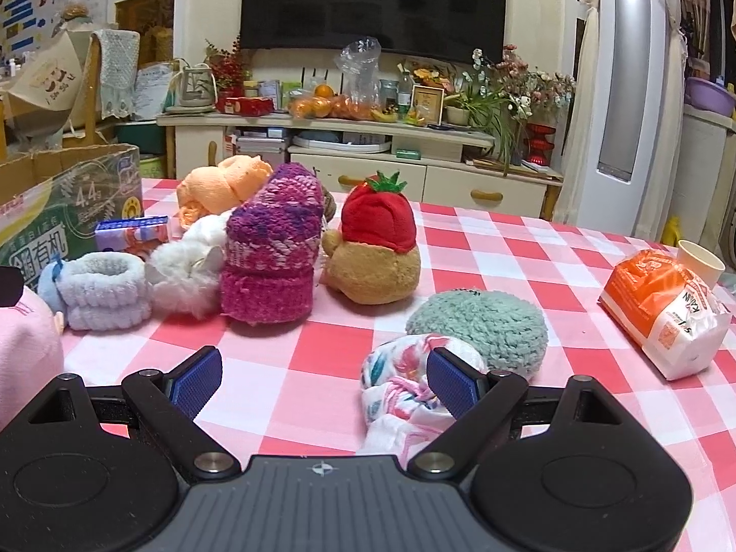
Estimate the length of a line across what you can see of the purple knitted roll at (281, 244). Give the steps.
True span ≈ 6.3 cm
Edge pixels: (227, 238), (318, 248)
Apparent span = √((318 - 227)² + (248 - 238)²) = 92 px
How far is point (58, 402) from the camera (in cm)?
6.9
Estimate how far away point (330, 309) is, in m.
0.290
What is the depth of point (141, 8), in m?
1.425
